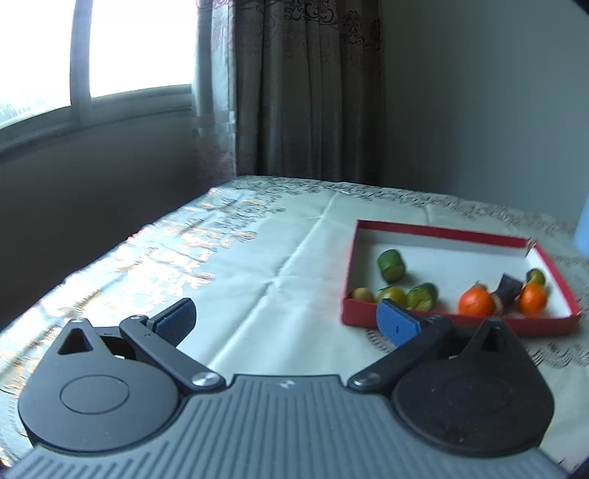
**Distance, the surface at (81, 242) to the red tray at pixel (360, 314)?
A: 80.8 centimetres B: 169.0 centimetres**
A

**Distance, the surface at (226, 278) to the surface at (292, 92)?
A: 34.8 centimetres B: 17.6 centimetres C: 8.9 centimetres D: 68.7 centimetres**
D

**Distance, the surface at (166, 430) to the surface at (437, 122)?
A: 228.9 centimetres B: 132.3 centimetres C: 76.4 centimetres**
B

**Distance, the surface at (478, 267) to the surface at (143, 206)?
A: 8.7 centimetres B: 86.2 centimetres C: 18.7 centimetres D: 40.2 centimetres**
B

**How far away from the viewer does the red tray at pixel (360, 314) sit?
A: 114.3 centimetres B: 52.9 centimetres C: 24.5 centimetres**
C

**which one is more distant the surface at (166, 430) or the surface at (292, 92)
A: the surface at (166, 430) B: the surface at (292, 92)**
B

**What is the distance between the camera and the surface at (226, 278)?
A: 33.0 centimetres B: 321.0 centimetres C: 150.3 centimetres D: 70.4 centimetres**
A

